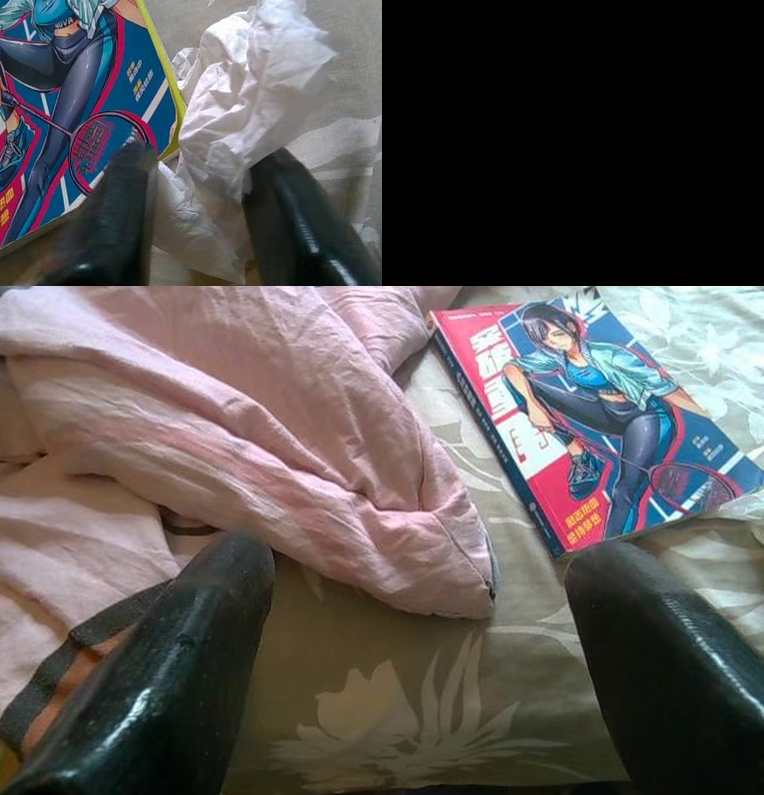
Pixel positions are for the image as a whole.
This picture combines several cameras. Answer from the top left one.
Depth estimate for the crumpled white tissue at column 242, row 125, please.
8.3 cm from the camera.
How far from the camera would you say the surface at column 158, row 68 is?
Estimated at 13.7 cm.
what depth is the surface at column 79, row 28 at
I'd say 17.1 cm.
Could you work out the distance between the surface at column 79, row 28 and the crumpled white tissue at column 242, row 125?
~13.1 cm
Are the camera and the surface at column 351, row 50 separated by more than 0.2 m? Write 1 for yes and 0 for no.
0
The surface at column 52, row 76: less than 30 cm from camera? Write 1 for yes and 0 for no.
1
